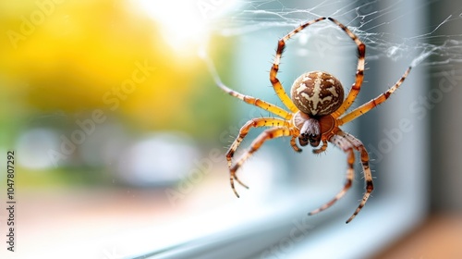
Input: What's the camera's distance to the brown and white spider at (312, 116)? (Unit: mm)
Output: Close to 143 millimeters.
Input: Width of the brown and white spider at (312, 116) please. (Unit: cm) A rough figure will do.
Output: It measures about 4 centimeters.
